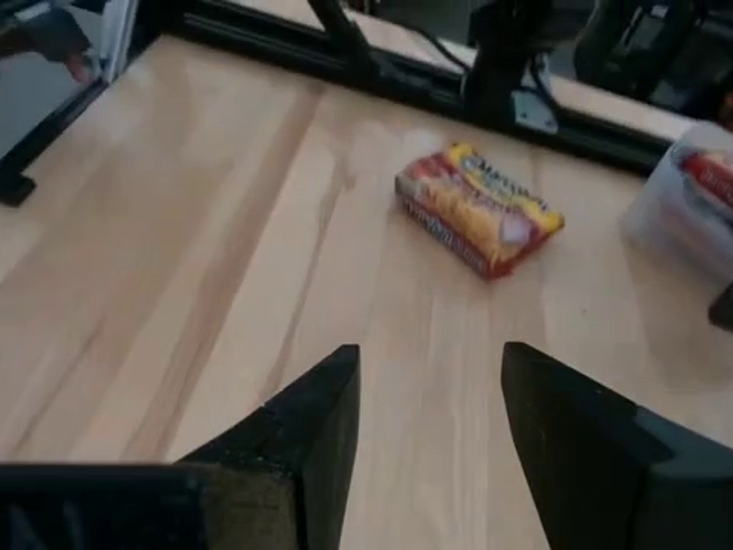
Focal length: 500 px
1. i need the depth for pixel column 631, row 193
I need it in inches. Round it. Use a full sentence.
Pixel column 631, row 193 has a depth from the camera of 21 in.
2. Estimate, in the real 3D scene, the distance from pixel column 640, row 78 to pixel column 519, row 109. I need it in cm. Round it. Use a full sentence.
Pixel column 640, row 78 and pixel column 519, row 109 sit about 241 cm from each other.
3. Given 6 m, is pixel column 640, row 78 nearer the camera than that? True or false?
true
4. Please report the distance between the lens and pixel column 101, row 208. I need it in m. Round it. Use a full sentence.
Measured from the camera, pixel column 101, row 208 is 0.37 m away.
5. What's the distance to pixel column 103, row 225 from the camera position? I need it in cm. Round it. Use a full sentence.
Pixel column 103, row 225 is at a depth of 36 cm.
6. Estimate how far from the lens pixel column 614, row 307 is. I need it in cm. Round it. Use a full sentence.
In this image, the depth of pixel column 614, row 307 is roughly 41 cm.
